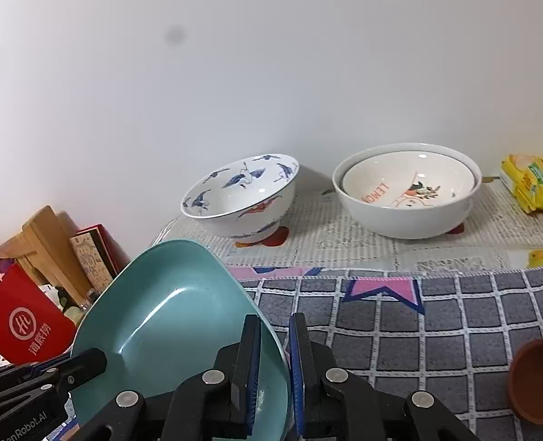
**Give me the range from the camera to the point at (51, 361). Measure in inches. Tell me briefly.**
Approximately 4.8 inches.

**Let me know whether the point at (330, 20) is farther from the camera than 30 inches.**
No

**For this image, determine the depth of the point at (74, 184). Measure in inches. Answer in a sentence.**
I'd estimate 24.9 inches.

